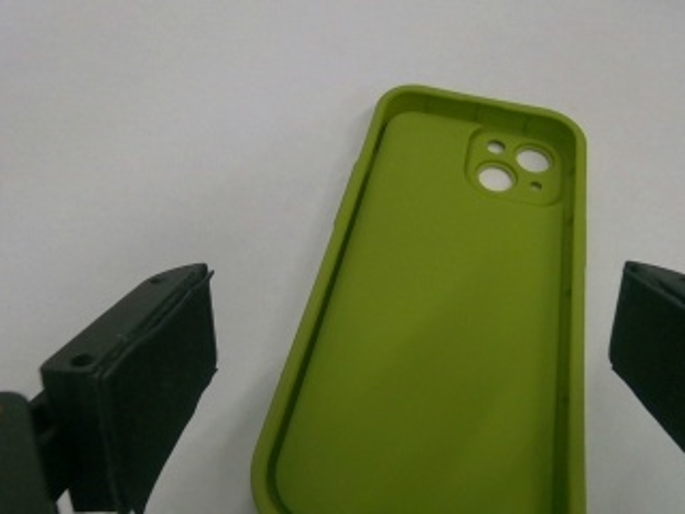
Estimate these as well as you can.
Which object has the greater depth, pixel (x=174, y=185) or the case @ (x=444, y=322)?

Pixel (x=174, y=185).

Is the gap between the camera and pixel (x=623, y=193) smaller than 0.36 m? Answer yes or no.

Yes.

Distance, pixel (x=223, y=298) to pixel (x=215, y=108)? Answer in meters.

0.087 m.

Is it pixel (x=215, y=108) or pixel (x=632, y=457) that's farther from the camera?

Pixel (x=215, y=108).

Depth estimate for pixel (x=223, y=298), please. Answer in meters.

0.144 m.

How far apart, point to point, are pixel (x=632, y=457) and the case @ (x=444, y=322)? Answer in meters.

0.060 m.

